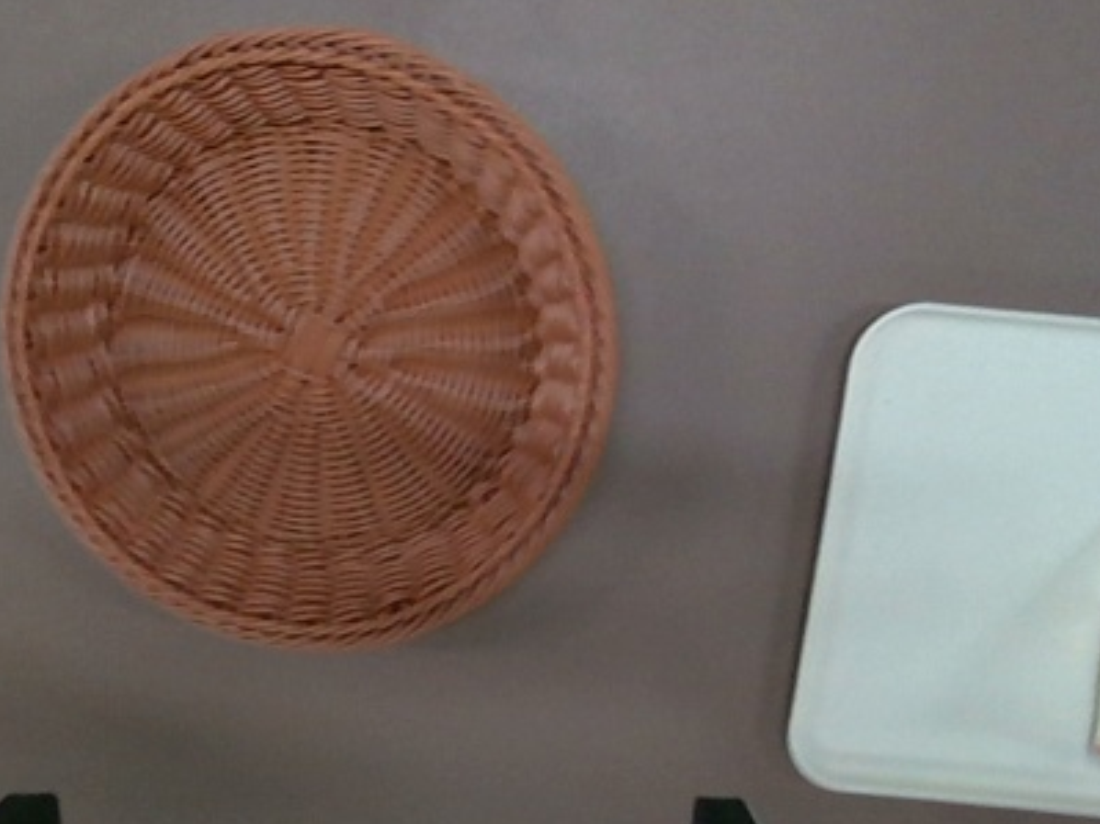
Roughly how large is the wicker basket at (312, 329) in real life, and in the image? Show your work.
Actual size ≈ 28.8 cm
Edges: (308, 31), (308, 643)
Size in pixels = 643 - 31 = 612 px
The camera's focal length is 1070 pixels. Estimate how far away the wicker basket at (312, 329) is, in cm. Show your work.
Distance = focal length * actual size / size in pixels = 1070 * 28.8 / 612 = 50.4 cm
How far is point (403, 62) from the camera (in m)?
0.470
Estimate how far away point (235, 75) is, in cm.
48.4
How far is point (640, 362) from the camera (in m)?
0.548
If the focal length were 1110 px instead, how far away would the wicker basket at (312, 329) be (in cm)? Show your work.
Distance = focal length * actual size / size in pixels = 1110 * 28.8 / 612 = 52.2 cm
